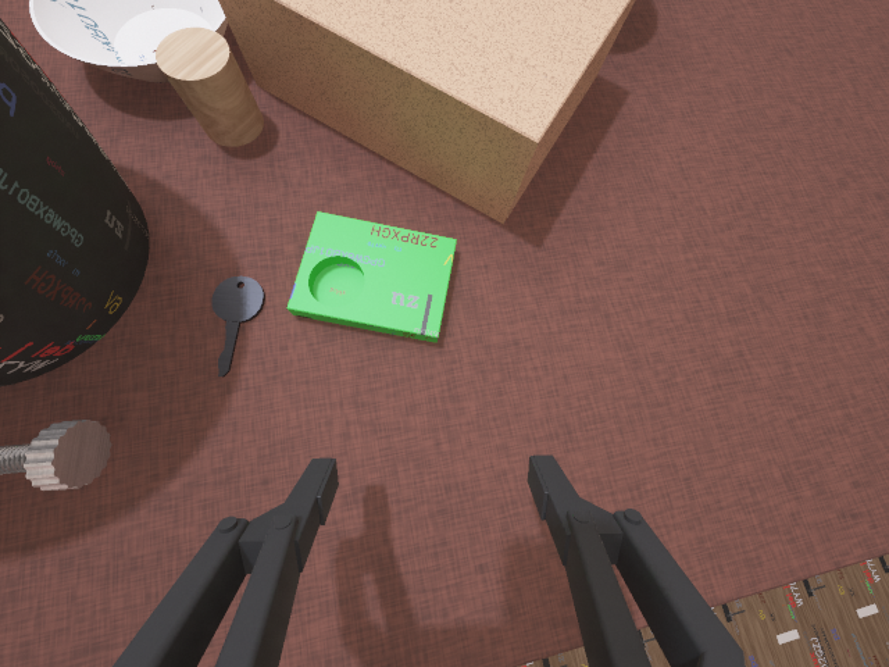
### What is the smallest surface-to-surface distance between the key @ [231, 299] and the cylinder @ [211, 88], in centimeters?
around 8.8 cm

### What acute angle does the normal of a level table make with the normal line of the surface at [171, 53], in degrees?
around 0°

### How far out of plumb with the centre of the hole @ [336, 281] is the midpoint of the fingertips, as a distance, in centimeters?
around 10.4 cm

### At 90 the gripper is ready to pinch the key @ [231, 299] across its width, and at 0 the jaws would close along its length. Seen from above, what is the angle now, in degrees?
around 77°

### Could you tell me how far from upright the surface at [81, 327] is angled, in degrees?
around 14°

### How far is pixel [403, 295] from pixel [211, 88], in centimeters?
around 14.5 cm

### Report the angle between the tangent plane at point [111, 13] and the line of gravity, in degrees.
around 43°

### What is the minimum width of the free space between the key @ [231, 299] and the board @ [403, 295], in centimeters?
around 1.7 cm

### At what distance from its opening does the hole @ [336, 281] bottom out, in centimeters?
around 0.9 cm

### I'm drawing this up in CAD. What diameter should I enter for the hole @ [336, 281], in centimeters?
around 2.9 cm

